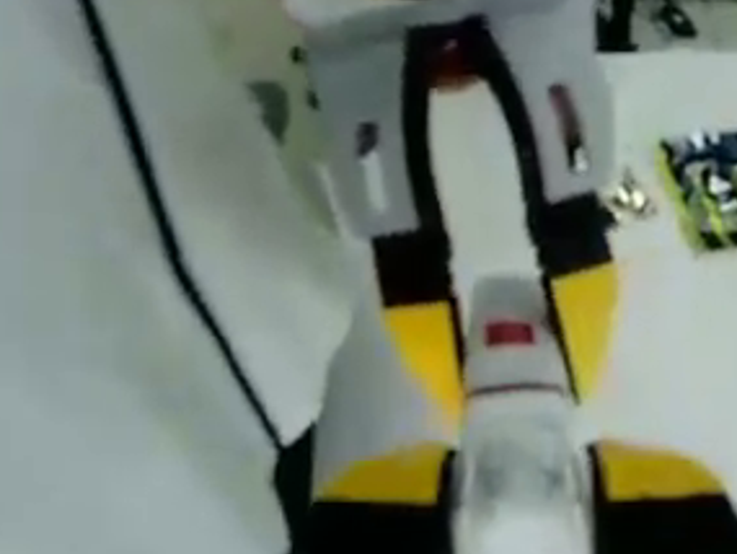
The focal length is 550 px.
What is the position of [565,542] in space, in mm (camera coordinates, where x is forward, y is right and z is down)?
(96, 36, 55)

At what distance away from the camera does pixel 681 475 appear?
0.079 meters

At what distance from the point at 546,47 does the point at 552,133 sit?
0.081 ft

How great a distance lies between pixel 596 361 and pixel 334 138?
0.339 ft

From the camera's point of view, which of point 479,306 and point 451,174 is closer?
point 479,306

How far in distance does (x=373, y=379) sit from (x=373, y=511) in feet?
0.845

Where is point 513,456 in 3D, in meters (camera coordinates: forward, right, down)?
(0.112, 0.030, 0.040)

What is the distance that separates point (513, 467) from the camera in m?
0.108

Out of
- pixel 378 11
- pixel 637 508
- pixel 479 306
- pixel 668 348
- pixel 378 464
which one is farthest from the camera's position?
pixel 668 348

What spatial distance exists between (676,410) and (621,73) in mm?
324

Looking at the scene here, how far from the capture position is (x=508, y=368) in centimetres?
14.1

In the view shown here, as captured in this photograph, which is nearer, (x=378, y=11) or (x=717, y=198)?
(x=378, y=11)

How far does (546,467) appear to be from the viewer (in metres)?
0.107

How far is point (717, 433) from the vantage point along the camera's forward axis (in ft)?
0.857

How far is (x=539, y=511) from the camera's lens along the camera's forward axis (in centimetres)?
9.6

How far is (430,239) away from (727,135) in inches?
14.37

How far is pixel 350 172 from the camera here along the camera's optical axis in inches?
6.16

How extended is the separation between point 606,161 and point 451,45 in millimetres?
60

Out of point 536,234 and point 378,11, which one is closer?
point 378,11

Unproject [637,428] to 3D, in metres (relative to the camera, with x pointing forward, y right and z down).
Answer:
(0.279, 0.150, 0.093)

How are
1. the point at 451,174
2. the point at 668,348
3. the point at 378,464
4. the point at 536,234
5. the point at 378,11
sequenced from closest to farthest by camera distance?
the point at 378,464
the point at 378,11
the point at 536,234
the point at 668,348
the point at 451,174

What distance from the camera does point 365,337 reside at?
0.363 metres

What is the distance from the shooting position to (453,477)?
11.3 centimetres
